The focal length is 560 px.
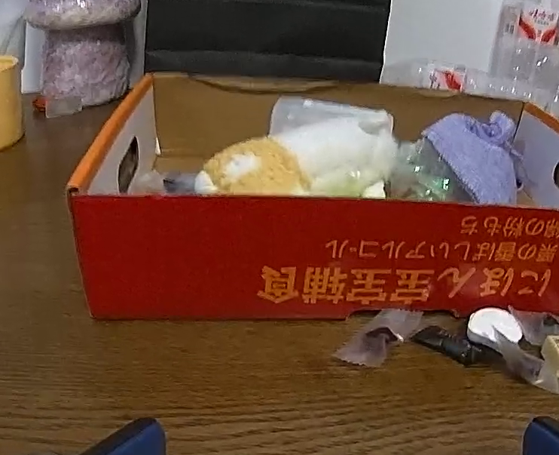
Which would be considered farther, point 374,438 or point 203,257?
point 203,257

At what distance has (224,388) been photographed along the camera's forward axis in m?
0.24

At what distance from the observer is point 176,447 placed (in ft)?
0.68

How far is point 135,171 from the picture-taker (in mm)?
378

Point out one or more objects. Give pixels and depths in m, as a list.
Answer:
- vase (84, 1): 0.541 m

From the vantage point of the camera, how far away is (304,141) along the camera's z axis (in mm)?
324

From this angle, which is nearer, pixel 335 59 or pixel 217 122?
pixel 217 122

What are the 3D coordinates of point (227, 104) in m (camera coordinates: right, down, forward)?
(-0.044, -0.100, 0.452)

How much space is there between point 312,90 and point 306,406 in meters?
0.29

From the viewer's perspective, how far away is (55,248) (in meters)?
0.34

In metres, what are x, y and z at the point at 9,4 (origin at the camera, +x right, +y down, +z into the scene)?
(-0.365, -0.301, 0.650)

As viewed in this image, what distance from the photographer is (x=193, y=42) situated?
57.0 centimetres

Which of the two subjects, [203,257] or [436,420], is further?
[203,257]

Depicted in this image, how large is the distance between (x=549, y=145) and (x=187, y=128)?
298mm

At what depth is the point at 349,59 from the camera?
58.3 centimetres

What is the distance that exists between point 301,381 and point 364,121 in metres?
0.16

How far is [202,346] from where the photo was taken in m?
0.26
